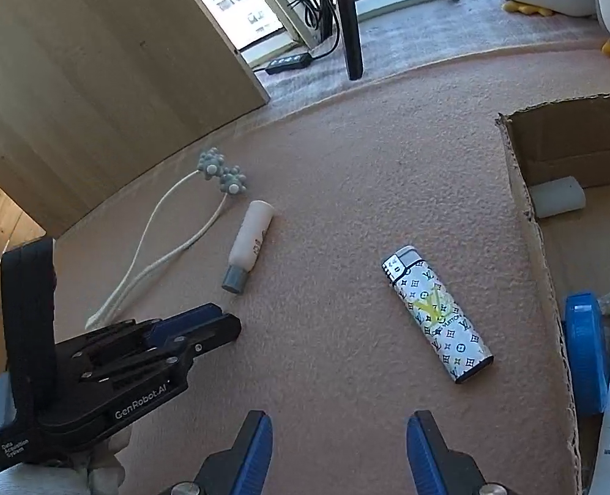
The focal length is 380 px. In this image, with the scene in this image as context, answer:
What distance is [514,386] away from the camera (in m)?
0.150

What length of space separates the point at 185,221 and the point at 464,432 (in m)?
0.322

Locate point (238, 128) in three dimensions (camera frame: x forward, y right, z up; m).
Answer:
(0.425, -0.078, 0.141)

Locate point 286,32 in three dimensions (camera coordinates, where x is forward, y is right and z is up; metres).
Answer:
(0.484, -0.033, 0.314)

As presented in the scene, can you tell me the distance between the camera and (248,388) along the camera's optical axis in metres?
0.229

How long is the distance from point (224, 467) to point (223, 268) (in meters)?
0.228

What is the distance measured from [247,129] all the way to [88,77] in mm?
243

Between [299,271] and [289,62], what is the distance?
31.5 centimetres

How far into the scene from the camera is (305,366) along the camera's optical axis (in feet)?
0.707

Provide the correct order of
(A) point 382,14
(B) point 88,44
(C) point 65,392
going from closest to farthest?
1. (C) point 65,392
2. (B) point 88,44
3. (A) point 382,14

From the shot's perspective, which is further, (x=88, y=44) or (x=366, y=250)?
(x=88, y=44)

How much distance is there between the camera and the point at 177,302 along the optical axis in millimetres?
315

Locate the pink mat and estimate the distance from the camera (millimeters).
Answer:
(367, 175), 272 millimeters

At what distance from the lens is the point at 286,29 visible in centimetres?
47.9

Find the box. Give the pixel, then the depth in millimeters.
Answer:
(538, 242), 117 millimeters

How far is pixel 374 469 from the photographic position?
16.2cm

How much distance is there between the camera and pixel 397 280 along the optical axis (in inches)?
7.97

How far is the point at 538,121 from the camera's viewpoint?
15.3cm

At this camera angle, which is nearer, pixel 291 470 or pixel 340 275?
pixel 291 470
